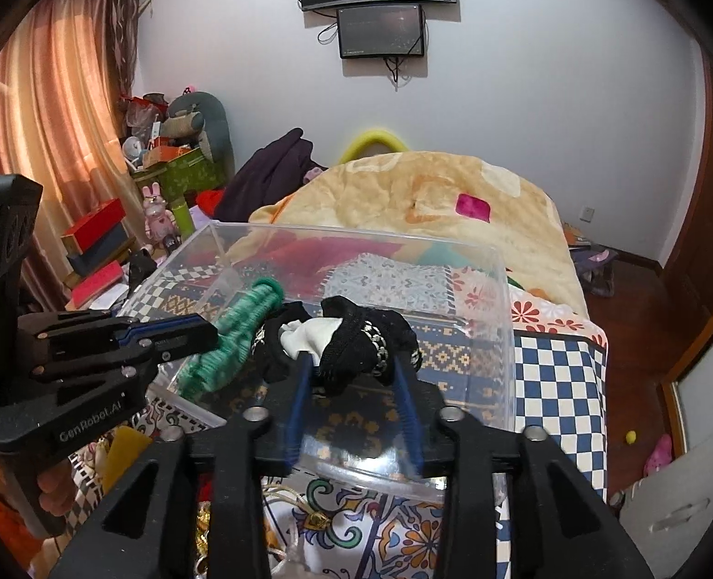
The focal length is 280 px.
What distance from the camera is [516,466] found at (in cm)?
6.1

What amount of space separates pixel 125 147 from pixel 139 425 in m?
1.954

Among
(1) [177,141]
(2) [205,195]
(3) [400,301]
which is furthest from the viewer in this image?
(1) [177,141]

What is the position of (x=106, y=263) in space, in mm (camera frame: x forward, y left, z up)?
(769, 954, 103)

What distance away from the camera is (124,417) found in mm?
75

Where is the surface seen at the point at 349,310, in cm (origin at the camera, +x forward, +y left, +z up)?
(15.5, 0.4, -1.2)

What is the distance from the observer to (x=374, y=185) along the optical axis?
68.5 cm

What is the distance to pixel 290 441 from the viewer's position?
68mm

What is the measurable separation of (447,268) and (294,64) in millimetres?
1536

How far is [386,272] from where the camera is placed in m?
0.220

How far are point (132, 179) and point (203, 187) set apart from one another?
50.2 cm

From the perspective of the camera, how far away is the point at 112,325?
4.65 inches

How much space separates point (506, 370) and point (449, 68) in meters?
1.447

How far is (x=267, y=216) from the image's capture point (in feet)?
2.235

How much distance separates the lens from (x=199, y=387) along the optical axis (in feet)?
0.475

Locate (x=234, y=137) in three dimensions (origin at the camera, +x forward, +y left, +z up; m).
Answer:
(1.469, 0.747, 0.943)

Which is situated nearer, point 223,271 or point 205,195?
point 223,271

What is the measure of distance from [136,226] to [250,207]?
1195mm

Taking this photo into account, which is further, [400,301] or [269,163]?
[269,163]

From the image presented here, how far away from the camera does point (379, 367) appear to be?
0.137 meters

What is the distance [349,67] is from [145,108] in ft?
4.372

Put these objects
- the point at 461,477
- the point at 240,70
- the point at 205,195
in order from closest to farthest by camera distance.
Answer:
the point at 461,477, the point at 205,195, the point at 240,70

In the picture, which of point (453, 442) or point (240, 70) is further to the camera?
point (240, 70)
